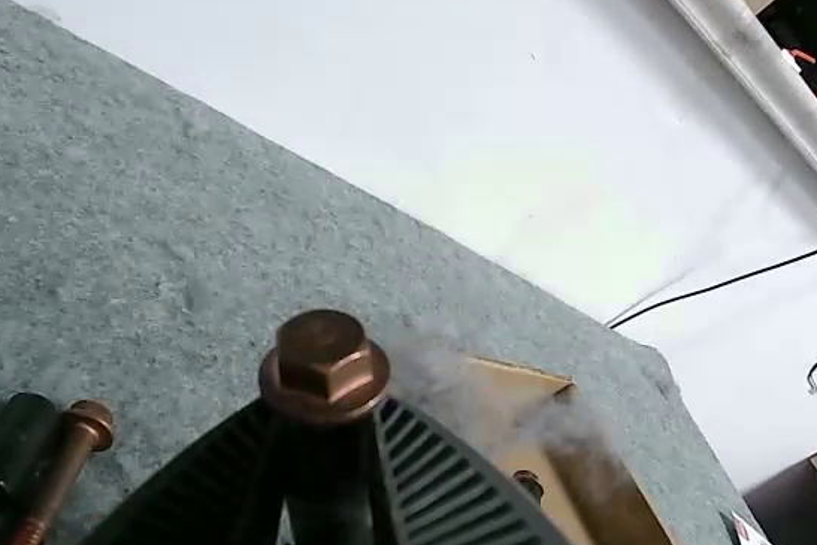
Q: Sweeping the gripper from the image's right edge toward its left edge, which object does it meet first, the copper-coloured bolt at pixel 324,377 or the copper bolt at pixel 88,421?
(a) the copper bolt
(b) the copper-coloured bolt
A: (b) the copper-coloured bolt
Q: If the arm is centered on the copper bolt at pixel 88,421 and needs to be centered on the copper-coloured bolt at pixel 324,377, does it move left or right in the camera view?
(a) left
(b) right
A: (b) right
